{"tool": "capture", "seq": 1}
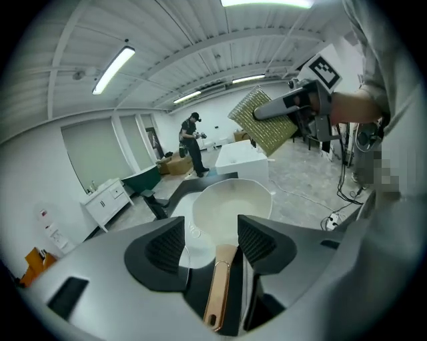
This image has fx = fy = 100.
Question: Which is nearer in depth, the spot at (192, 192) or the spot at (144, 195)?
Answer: the spot at (144, 195)

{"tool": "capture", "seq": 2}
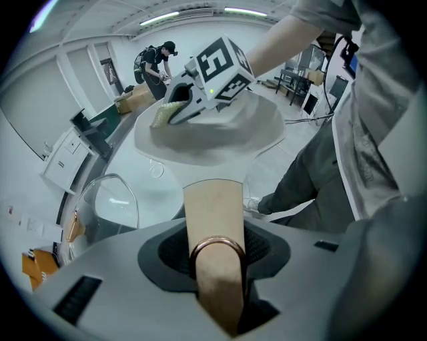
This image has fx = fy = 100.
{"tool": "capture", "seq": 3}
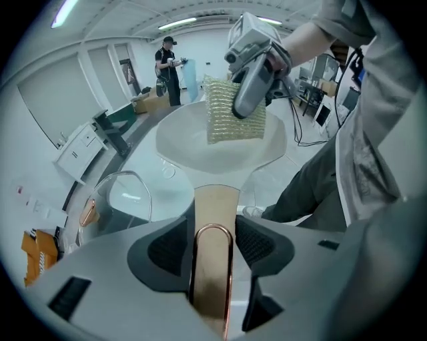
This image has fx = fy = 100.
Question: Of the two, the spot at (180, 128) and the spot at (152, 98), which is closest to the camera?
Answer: the spot at (180, 128)

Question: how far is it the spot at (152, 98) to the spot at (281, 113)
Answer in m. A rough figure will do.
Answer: 3.3 meters

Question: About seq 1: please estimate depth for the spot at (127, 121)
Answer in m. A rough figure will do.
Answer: 2.6 meters

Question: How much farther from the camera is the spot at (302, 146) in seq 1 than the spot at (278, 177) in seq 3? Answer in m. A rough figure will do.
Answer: 1.5 meters

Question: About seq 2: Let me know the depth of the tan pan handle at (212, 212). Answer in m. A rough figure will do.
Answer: 0.1 meters

